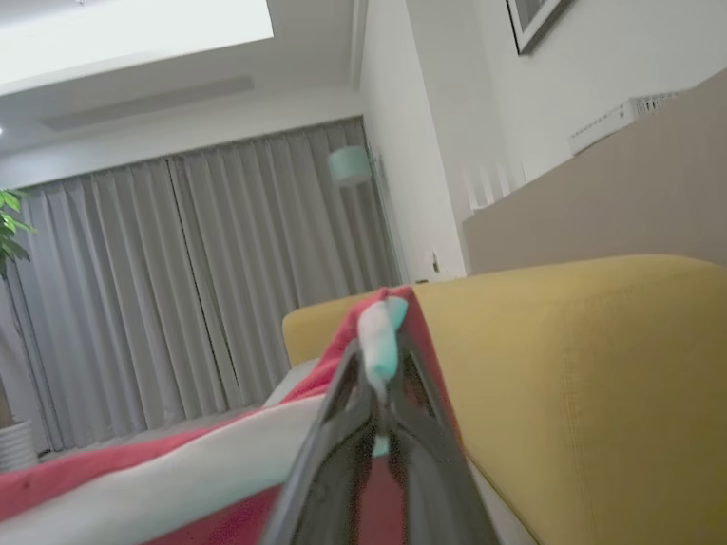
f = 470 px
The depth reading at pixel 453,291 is 1.1 metres.
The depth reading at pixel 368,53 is 3.0 metres.
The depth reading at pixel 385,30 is 2.4 metres.
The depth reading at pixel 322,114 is 3.8 metres.
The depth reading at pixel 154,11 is 2.9 metres.
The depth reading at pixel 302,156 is 3.9 metres.
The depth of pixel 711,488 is 0.5 metres.
